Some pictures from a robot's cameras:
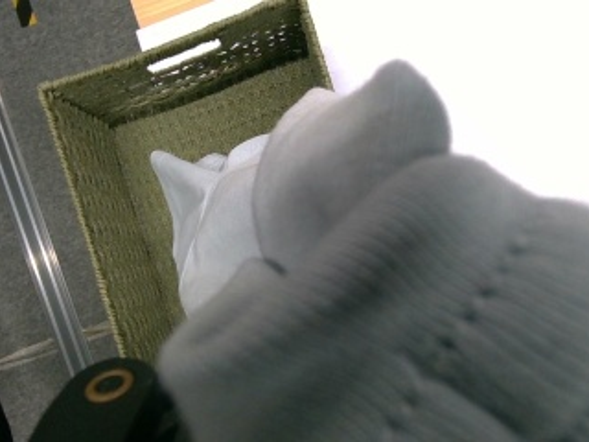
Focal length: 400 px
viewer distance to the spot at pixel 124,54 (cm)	113.3
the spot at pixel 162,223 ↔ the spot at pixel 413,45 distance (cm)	35.2
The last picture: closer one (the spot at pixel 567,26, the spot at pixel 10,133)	spot at pixel 567,26
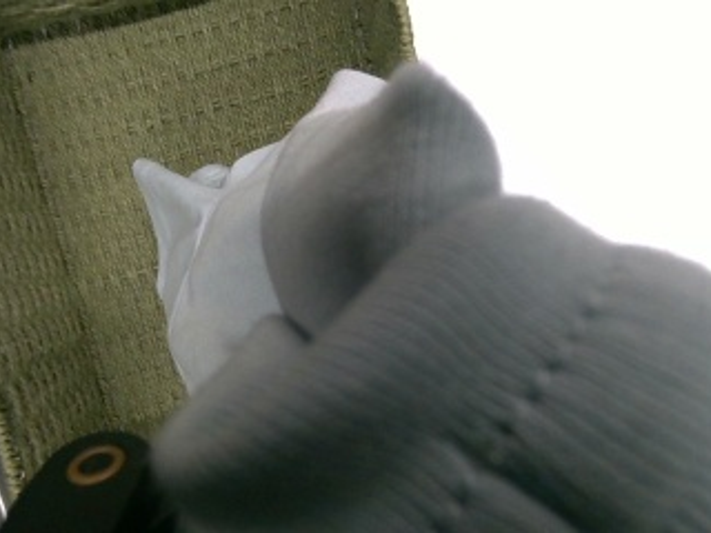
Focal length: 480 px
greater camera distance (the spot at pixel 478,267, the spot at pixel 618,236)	spot at pixel 618,236
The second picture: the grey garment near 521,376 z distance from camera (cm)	6.2
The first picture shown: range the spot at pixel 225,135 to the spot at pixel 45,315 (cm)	103.3
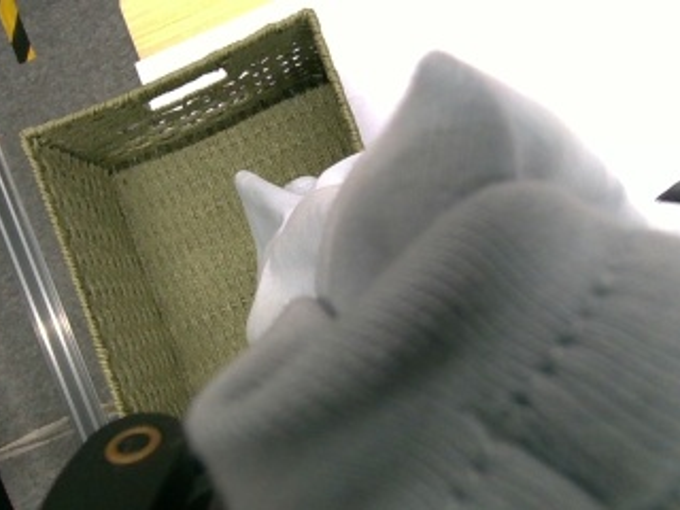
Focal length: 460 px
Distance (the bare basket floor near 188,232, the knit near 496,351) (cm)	45.1
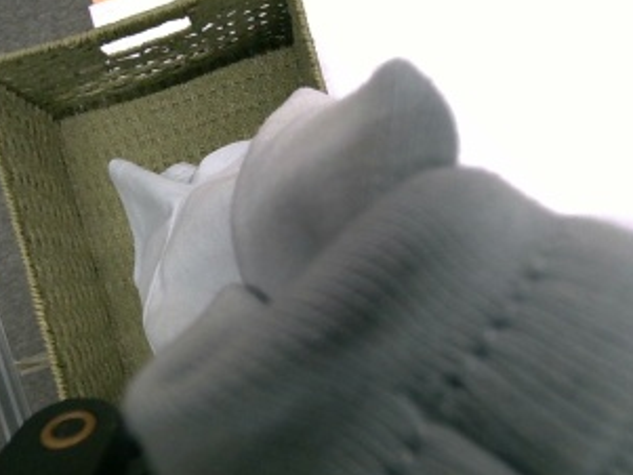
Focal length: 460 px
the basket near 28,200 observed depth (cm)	34.9
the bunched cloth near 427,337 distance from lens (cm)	6.3
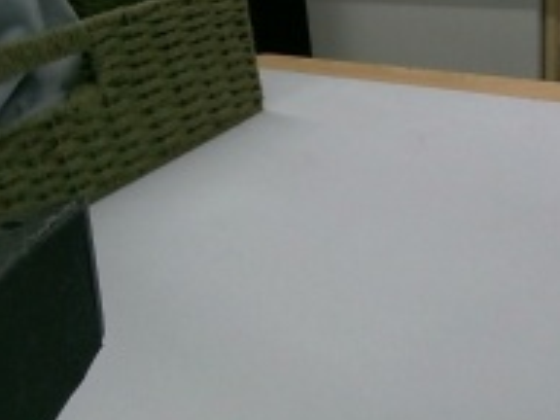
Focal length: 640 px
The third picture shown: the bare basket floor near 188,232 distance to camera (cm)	47.5
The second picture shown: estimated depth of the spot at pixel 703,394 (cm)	5.8
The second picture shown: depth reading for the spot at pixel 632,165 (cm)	36.9
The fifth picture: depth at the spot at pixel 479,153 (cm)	41.5
